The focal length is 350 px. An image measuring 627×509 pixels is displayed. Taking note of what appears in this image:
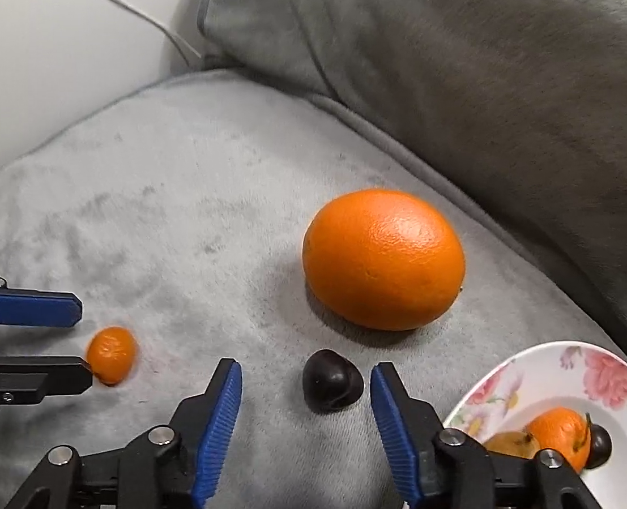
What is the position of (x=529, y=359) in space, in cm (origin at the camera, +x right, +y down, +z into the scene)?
(9.8, 4.5, 13.1)

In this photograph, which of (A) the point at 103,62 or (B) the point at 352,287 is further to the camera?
(A) the point at 103,62

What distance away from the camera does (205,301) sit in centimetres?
17.7

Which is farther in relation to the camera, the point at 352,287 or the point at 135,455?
the point at 352,287

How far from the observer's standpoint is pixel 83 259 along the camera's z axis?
18.8 cm

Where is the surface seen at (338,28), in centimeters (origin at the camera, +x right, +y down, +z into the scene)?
(2.2, -19.0, 24.7)

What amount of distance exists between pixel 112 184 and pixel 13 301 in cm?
13.7

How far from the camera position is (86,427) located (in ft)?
0.410

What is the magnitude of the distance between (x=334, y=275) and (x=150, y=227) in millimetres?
132

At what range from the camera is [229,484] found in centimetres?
11.9

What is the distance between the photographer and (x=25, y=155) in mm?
270

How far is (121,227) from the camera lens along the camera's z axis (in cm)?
20.7

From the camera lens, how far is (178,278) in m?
0.185

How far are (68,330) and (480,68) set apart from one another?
0.284 metres

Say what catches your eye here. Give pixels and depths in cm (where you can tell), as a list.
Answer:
- large orange [383, 259]: 13.6 cm
- cable [121, 3]
- dark plum-like fruit [333, 381]: 13.4 cm

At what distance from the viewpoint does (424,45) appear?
194mm

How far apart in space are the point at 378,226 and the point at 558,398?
0.125m

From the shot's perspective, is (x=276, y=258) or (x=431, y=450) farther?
(x=276, y=258)
